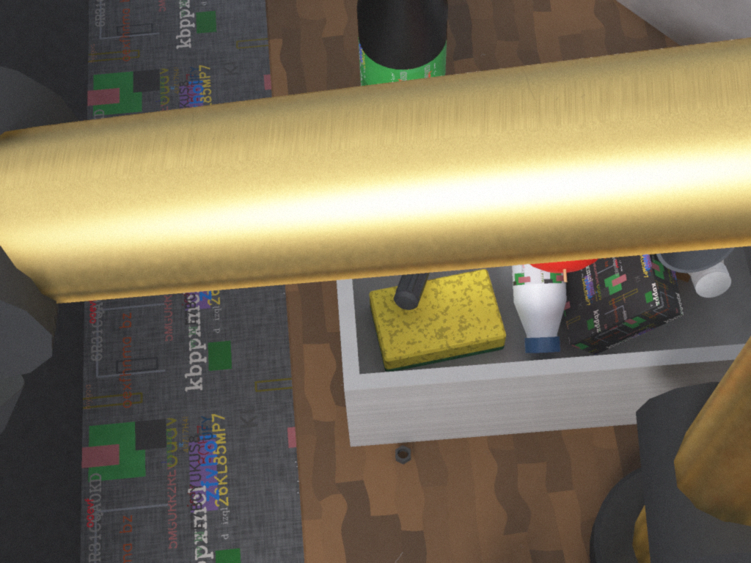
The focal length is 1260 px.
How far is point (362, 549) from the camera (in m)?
1.02
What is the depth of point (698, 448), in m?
0.79
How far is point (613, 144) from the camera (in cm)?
48.1
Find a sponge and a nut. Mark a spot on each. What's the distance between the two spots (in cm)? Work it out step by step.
Sponge: at (438, 322), depth ~ 108.5 cm
Nut: at (403, 449), depth ~ 105.7 cm
Gap across the image ~ 11.1 cm
Depth gap = 108.5 - 105.7 = 2.8 cm
Straight-line distance = sqrt(gap across the image**2 + depth gap**2) = sqrt(11.1**2 + 2.8**2) = 11.4 cm
